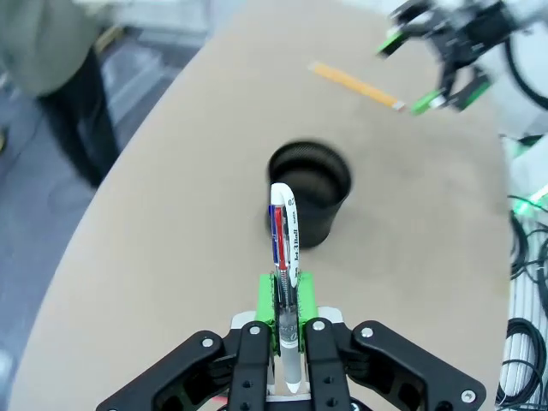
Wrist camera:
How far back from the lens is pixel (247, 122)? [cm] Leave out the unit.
43.7

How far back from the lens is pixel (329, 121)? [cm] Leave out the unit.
44.5

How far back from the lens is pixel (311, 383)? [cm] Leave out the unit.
7.7

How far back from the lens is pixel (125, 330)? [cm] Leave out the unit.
30.5

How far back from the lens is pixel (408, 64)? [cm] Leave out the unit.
52.7

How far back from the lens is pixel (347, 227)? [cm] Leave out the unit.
37.3

